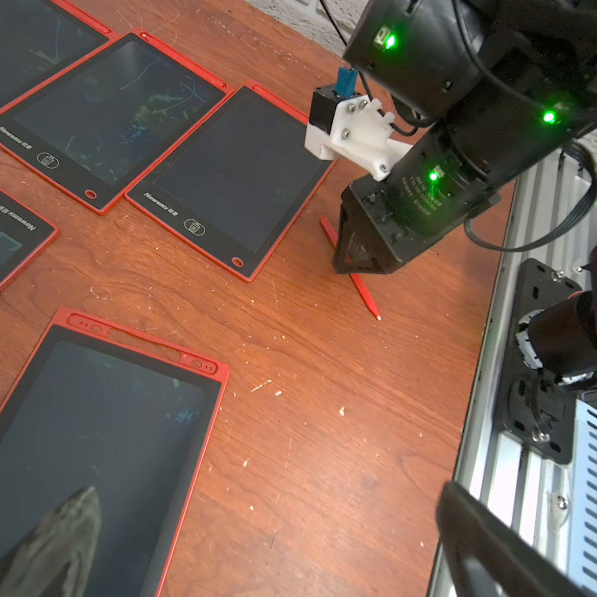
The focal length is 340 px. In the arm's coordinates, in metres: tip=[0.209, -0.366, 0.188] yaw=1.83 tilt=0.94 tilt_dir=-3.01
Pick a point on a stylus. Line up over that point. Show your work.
Stylus: at (364, 297)
Spot straight below the gripper: (230, 486)
Gap right in the picture ≈ 0.118 m
Gap up in the picture ≈ 0.148 m
Picture right, in the arm's axes = (cos(yaw), sin(yaw)) = (cos(1.83), sin(1.83)) = (-0.256, 0.967)
Picture up, in the arm's axes = (-sin(yaw), cos(yaw)) = (-0.967, -0.256)
Move = gap right · picture right + gap up · picture up = 0.118 · (-0.256, 0.967) + 0.148 · (-0.967, -0.256) = (-0.173, 0.076) m
Goal = tip + move = (0.209, -0.366) + (-0.173, 0.076) = (0.036, -0.290) m
Length of the move = √((-0.173)² + 0.076²) = 0.189 m
Lined up before the move (within 0.02 m)? 0.189 ≥ 0.02, so no
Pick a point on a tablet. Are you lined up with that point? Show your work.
Tablet: at (229, 180)
Spot straight below the gripper: (230, 486)
Gap right in the picture ≈ -0.016 m
Gap up in the picture ≈ 0.257 m
Picture right, in the arm's axes = (cos(yaw), sin(yaw)) = (cos(1.83), sin(1.83)) = (-0.256, 0.967)
Picture up, in the arm's axes = (-sin(yaw), cos(yaw)) = (-0.967, -0.256)
Move = gap right · picture right + gap up · picture up = -0.016 · (-0.256, 0.967) + 0.257 · (-0.967, -0.256) = (-0.244, -0.081) m
Goal = tip + move = (0.209, -0.366) + (-0.244, -0.081) = (-0.035, -0.447) m
Length of the move = √((-0.244)² + (-0.081)²) = 0.257 m
Lined up (within 0.02 m)? 0.257 ≥ 0.02, so no
